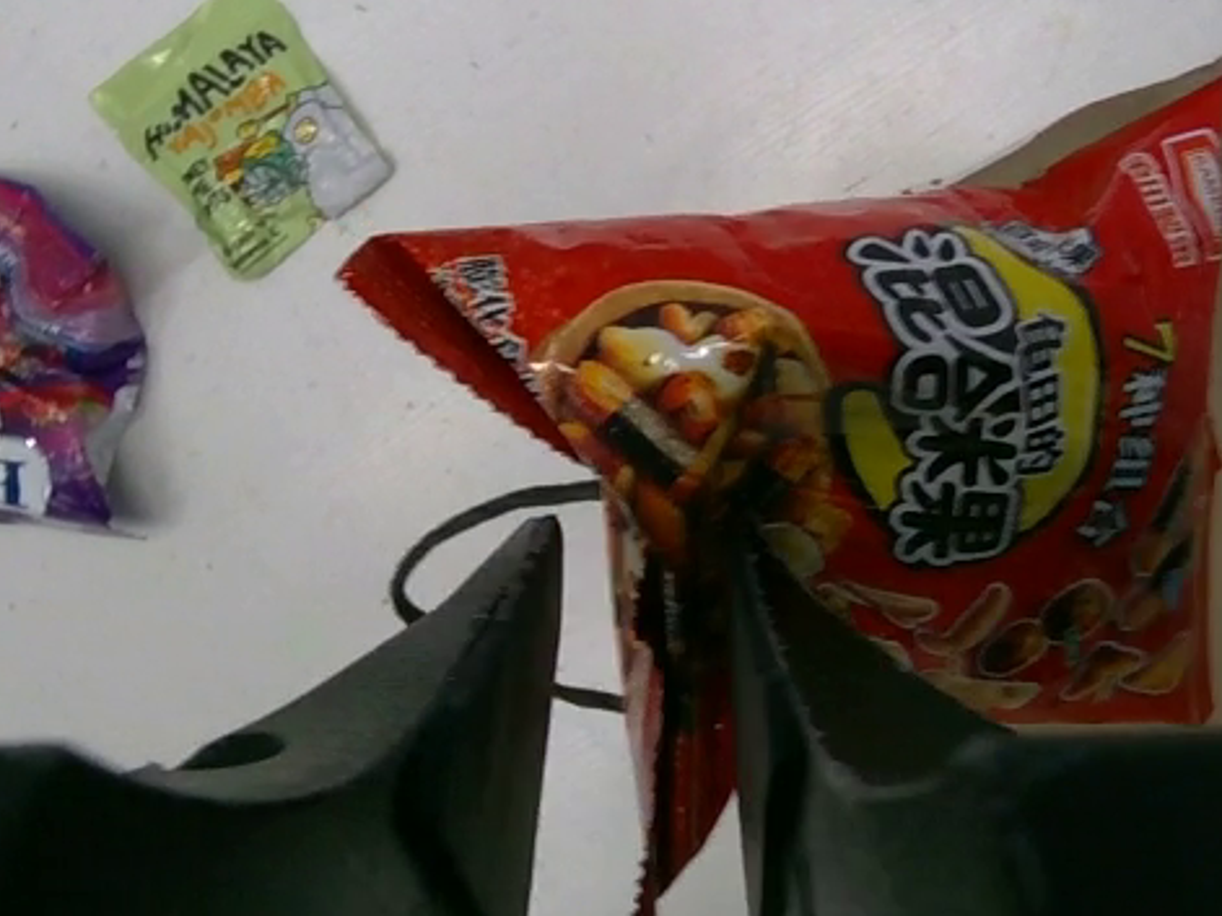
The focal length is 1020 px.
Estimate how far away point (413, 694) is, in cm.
8.3
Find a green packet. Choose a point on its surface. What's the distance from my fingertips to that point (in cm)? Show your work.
Where the fingertips would meet: pixel (645, 526), depth: about 14.8 cm
Green packet: pixel (227, 110), depth: about 41.3 cm
Forward = object depth - fingertip depth = 41.3 - 14.8 = 26.5 cm
Right of the fingertips: about -18.7 cm
Down from the fingertips: about -12.7 cm
Distance = sqrt(forward^2 + right^2 + down^2) = sqrt(26.5^2 + (-18.7)^2 + (-12.7)^2) = 34.8 cm
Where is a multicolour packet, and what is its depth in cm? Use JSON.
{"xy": [6, 336], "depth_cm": 40.5}
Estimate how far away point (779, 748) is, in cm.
6.9
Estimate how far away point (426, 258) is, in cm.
12.7
